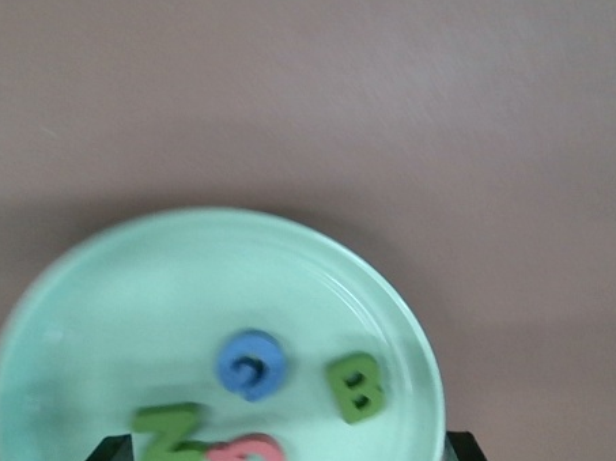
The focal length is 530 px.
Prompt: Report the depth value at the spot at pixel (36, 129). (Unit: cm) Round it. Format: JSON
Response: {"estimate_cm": 23}

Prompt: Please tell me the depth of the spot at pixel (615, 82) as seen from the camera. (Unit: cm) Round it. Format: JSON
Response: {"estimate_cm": 23}

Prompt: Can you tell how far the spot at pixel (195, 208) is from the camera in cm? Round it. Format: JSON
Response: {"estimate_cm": 24}

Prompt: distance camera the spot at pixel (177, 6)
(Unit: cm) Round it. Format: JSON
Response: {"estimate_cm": 23}

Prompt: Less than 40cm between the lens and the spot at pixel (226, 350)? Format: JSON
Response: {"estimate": true}

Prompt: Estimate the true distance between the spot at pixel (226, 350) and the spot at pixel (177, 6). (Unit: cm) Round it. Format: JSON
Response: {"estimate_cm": 15}

